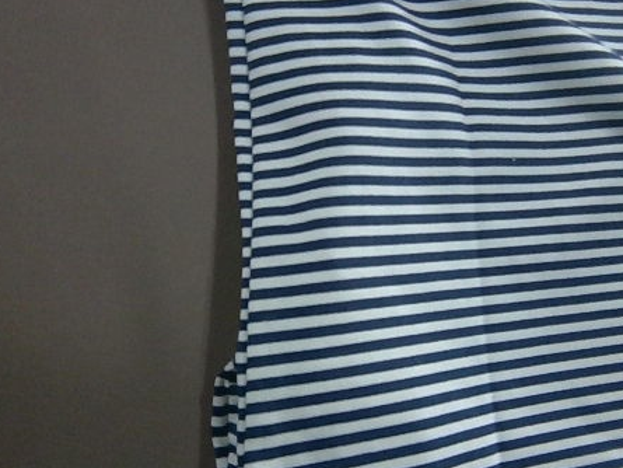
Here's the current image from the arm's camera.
**how far is it pixel column 105, row 296 to pixel column 262, row 209
Give it in cm.**
The segment joining pixel column 105, row 296 and pixel column 262, row 209 has a length of 5.5 cm.

**How far back from the lens is pixel column 501, row 429 in cm?**
The camera sees pixel column 501, row 429 at a depth of 21.7 cm.

**Along the viewing direction, how far away is pixel column 105, row 296 in cm?**
In this image, the depth of pixel column 105, row 296 is roughly 20.1 cm.

**Say whether pixel column 606, row 164 is located less than 20 cm from the camera that shot this.**
No

